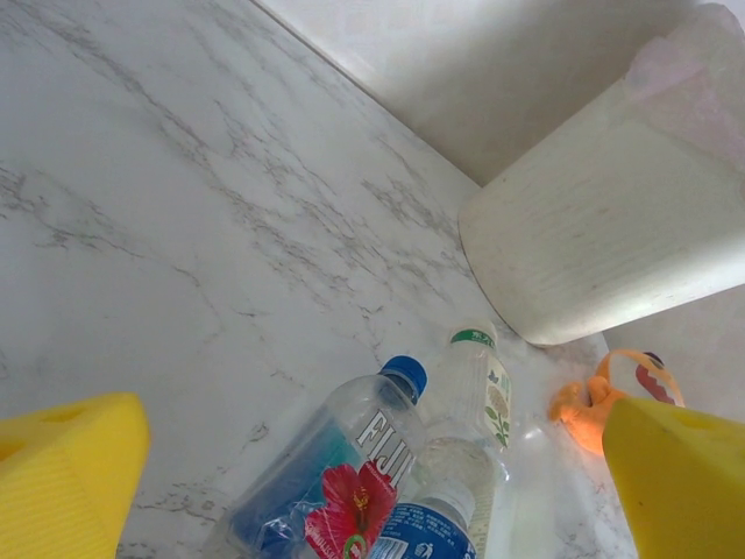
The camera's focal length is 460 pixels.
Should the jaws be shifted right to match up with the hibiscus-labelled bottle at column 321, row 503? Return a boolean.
False

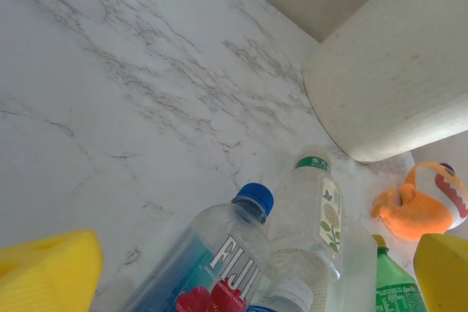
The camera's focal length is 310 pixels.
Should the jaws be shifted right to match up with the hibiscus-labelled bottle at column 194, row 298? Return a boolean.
False

